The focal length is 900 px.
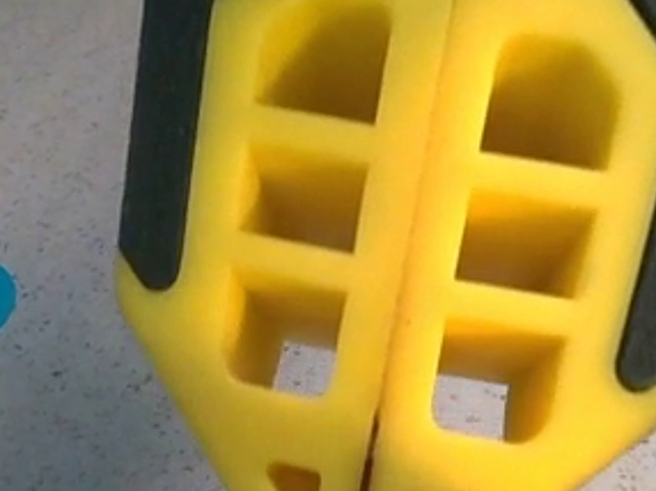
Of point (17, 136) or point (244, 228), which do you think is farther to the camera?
point (17, 136)

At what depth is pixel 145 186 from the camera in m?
0.08

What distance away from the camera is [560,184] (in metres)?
0.07

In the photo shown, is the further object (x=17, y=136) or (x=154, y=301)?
(x=17, y=136)

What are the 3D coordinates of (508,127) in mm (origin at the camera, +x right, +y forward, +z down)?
(17, 85, -11)

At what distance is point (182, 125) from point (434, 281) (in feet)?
0.08

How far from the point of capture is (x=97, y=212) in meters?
0.47

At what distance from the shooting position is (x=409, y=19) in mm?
74

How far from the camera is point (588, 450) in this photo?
7.5cm

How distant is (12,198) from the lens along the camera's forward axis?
0.49 m

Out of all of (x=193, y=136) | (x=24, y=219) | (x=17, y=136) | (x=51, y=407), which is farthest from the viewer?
(x=17, y=136)

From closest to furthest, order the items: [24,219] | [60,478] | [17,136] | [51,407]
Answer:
[60,478] < [51,407] < [24,219] < [17,136]

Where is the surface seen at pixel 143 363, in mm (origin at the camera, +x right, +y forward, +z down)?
(-80, 386, 52)

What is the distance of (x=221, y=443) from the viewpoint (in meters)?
0.08

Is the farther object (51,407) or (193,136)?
(51,407)

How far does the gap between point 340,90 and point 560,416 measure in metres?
0.04

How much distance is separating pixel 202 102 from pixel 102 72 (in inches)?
21.18

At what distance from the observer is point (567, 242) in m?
0.08

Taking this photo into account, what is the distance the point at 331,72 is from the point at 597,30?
2.4 cm

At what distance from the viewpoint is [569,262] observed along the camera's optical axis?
0.08 metres

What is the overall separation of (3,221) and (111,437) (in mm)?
169

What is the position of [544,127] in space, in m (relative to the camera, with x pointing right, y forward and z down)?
(0.020, 0.083, -0.011)
